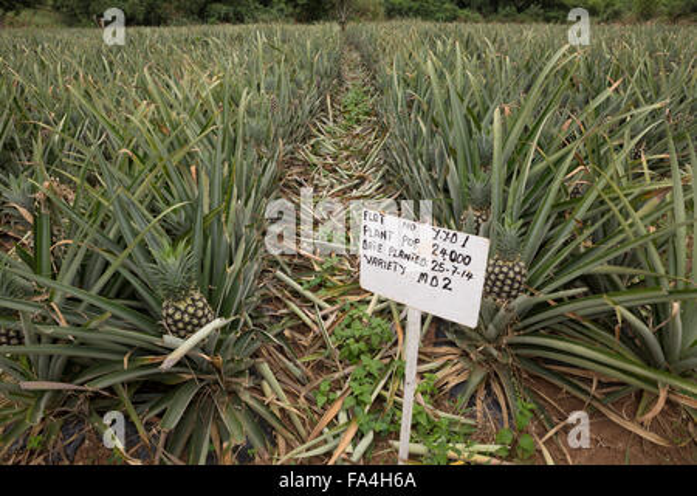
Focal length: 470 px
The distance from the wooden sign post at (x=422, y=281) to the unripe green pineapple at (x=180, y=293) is 60 cm.
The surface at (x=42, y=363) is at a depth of 115 cm.
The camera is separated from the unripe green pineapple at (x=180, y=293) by 119 cm.
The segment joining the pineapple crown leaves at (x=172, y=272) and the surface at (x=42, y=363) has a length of 40 cm.
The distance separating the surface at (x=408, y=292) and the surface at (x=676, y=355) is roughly 72 cm.
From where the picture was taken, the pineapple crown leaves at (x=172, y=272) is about 112 cm away.
